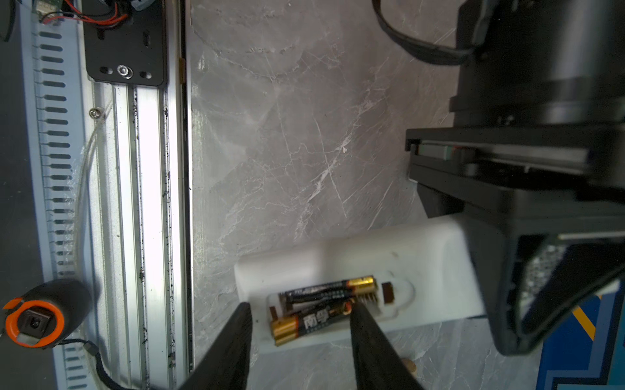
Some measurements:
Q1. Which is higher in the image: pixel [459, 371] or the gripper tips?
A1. the gripper tips

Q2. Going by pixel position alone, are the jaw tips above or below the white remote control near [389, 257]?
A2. below

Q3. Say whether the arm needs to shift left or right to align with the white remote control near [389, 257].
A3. right

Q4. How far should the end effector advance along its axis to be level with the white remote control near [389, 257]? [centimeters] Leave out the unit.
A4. 1.3

